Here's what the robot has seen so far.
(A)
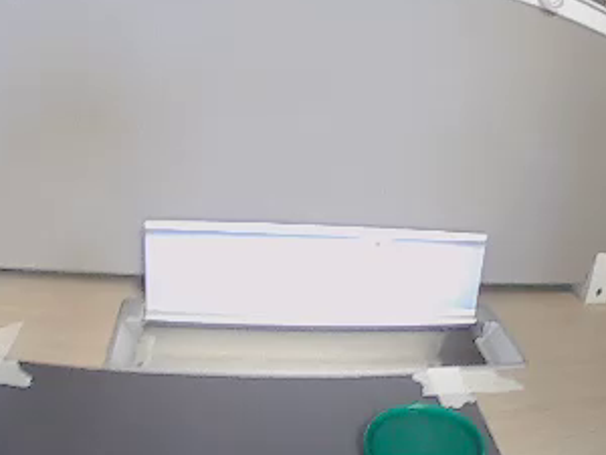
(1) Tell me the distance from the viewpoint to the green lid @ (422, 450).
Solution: Roughly 34.3 centimetres.
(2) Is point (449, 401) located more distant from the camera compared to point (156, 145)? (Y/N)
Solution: N
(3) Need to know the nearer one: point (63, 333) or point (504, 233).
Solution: Looks like point (63, 333).
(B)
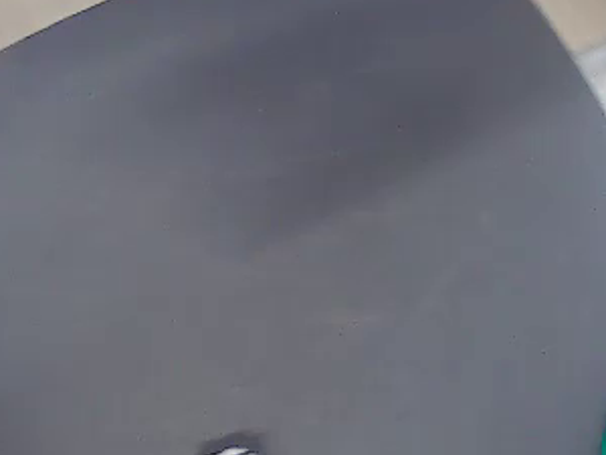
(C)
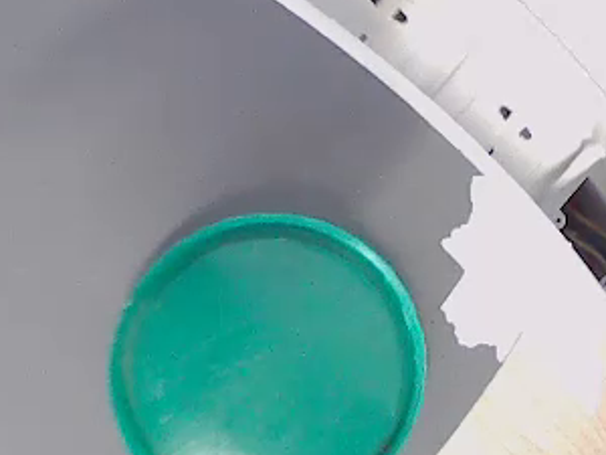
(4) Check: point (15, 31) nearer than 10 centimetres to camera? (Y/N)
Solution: N
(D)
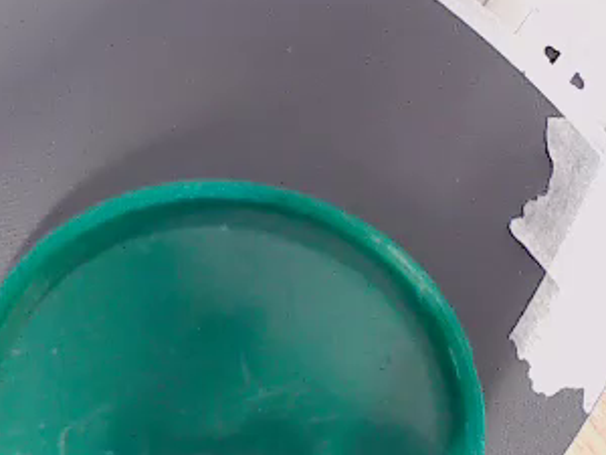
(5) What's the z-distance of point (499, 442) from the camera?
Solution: Point (499, 442) sits about 8.9 centimetres away.
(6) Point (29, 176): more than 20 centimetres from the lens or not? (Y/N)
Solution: N
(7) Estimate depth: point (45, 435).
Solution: The camera is 7.8 centimetres from point (45, 435).
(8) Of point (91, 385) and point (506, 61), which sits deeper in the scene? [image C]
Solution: Point (506, 61) is the farther one.
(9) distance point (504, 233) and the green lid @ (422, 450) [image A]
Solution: Roughly 26.4 centimetres.
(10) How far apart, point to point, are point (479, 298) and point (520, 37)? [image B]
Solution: They're about 16.0 centimetres apart.
